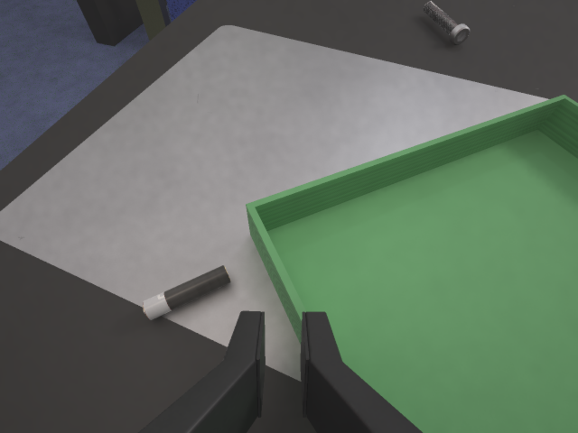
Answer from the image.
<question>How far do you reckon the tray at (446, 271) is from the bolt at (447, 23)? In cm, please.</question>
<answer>30.3 centimetres</answer>
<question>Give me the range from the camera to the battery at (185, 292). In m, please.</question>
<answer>0.155 metres</answer>
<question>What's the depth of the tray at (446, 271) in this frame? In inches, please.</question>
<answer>6.8 inches</answer>
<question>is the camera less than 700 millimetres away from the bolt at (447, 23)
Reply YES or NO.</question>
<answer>YES</answer>
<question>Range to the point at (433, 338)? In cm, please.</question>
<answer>15.2 centimetres</answer>
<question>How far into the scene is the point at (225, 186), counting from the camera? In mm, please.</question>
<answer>208 millimetres</answer>
